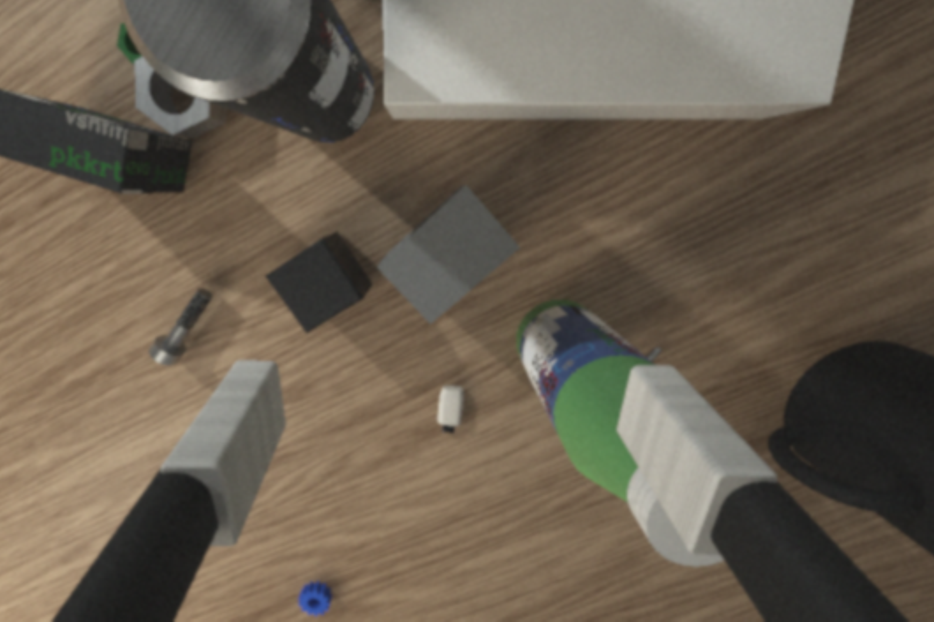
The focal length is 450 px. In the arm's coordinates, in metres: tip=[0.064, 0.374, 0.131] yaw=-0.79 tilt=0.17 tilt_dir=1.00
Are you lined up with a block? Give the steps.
Block: pixel (448, 254)
Where the gripper would land: (444, 293)
Gap right in the picture ≈ 0.001 m
Gap up in the picture ≈ 0.020 m
Picture right, in the arm's axes = (cos(yaw), sin(yaw)) = (cos(-0.79), sin(-0.79)) = (0.704, -0.710)
Picture up, in the arm's axes = (-sin(yaw), cos(yaw)) = (0.710, 0.704)
Move = gap right × picture right + gap up × picture up = 0.001 × (0.704, -0.710) + 0.020 × (0.710, 0.704) = (0.015, 0.013) m
New position = tip + move = (0.064, 0.374) + (0.015, 0.013) = (0.079, 0.387) m
Distance to move = √(0.015² + 0.013²) = 0.01985 m
Lined up (within 0.02 m)? 0.01985 < 0.02, so yes
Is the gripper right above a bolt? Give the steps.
Bolt: pixel (175, 342)
Where the gripper would land: (444, 293)
Gap right in the picture ≈ -0.163 m
Gap up in the picture ≈ -0.042 m
Picture right, in the arm's axes = (cos(yaw), sin(yaw)) = (cos(-0.79), sin(-0.79)) = (0.704, -0.710)
Picture up, in the arm's axes = (-sin(yaw), cos(yaw)) = (0.710, 0.704)
Move = gap right × picture right + gap up × picture up = -0.163 × (0.704, -0.710) + (-0.042) × (0.710, 0.704) = (-0.145, 0.086) m
New position = tip + move = (0.064, 0.374) + (-0.145, 0.086) = (-0.081, 0.460) m
Distance to move = √((-0.145)² + 0.086²) = 0.169 m
Lined up (within 0.02 m)? 0.169 ≥ 0.02, so no
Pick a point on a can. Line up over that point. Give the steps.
Can: pixel (256, 53)
Where the gripper would land: (444, 293)
Gap right in the picture ≈ -0.055 m
Gap up in the picture ≈ 0.085 m
Picture right, in the arm's axes = (cos(yaw), sin(yaw)) = (cos(-0.79), sin(-0.79)) = (0.704, -0.710)
Picture up, in the arm's axes = (-sin(yaw), cos(yaw)) = (0.710, 0.704)
Move = gap right × picture right + gap up × picture up = -0.055 × (0.704, -0.710) + 0.085 × (0.710, 0.704) = (0.022, 0.099) m
New position = tip + move = (0.064, 0.374) + (0.022, 0.099) = (0.086, 0.473) m
Distance to move = √(0.022² + 0.099²) = 0.101 m
Lined up to begin with (within 0.02 m)? 0.101 ≥ 0.02, so no
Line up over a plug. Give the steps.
Plug: pixel (450, 407)
Where the gripper would land: (444, 293)
Gap right in the picture ≈ 0.007 m
Gap up in the picture ≈ -0.083 m
Picture right, in the arm's axes = (cos(yaw), sin(yaw)) = (cos(-0.79), sin(-0.79)) = (0.704, -0.710)
Picture up, in the arm's axes = (-sin(yaw), cos(yaw)) = (0.710, 0.704)
Move = gap right × picture right + gap up × picture up = 0.007 × (0.704, -0.710) + (-0.083) × (0.710, 0.704) = (-0.054, -0.063) m
New position = tip + move = (0.064, 0.374) + (-0.054, -0.063) = (0.010, 0.311) m
Distance to move = √((-0.054)² + (-0.063)²) = 0.083 m
Lined up to begin with (within 0.02 m)? 0.083 ≥ 0.02, so no
